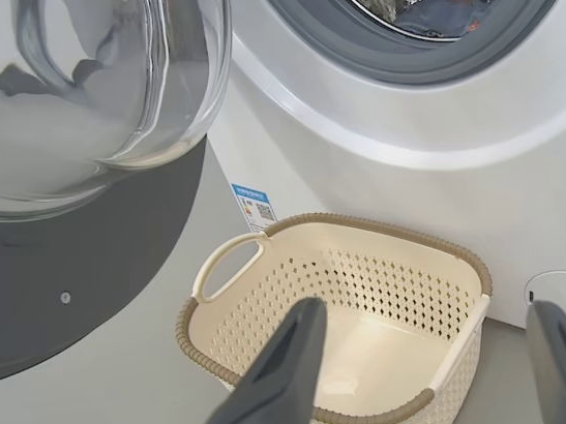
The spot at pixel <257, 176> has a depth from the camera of 24.9 inches.
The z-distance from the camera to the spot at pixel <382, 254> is 20.9 inches.
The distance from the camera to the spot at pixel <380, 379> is 20.7 inches.
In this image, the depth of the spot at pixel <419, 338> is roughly 21.3 inches.
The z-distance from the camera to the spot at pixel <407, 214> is 19.5 inches.
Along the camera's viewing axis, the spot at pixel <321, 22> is 18.1 inches out.
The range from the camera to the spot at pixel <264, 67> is 20.7 inches.
